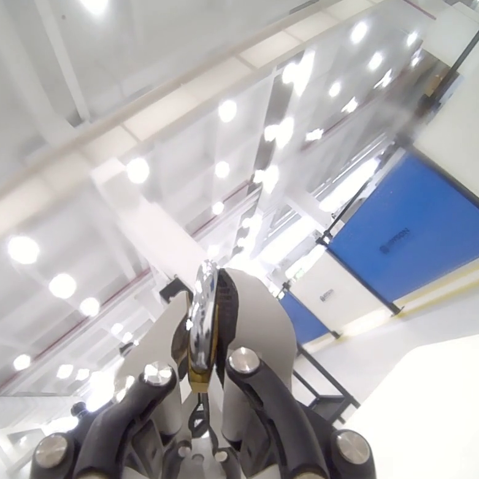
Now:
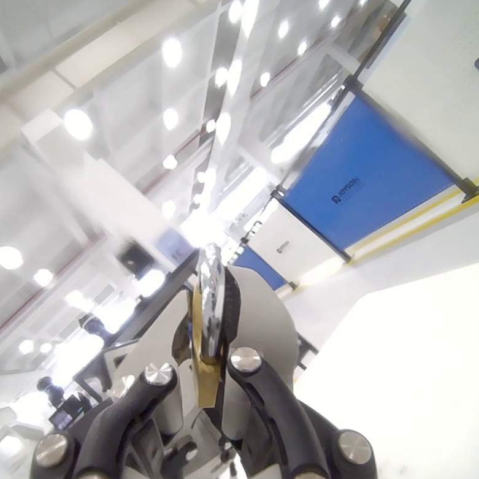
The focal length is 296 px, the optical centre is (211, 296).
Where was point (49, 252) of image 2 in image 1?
[99, 284]
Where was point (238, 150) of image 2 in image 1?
[284, 199]
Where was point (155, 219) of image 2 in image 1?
[200, 259]
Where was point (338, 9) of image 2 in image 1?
[389, 70]
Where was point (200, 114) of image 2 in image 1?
[251, 166]
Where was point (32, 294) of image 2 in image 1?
[78, 321]
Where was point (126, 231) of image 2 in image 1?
[171, 269]
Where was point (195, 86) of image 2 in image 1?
[248, 141]
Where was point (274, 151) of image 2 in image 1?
[321, 202]
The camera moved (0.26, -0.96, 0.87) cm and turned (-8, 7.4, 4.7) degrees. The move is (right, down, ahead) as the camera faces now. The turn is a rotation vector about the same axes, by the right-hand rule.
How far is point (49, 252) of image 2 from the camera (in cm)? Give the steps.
Match in image 1: (99, 284)
Lens distortion: small
Corrected for the turn = (99, 284) rotated by (8, -7.4, -4.7) degrees = (48, 252)
Disparity in x = 48 − 49 = -1 px, too small to triangulate
Depth by eye ≈ 438.3 cm
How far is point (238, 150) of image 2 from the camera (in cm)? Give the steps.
Match in image 1: (284, 199)
Lens distortion: small
Corrected for the turn = (284, 199) rotated by (8, -7.4, -4.7) degrees = (237, 149)
Disparity in x = 237 − 238 = -1 px, too small to triangulate
Depth by eye ≈ 532.1 cm
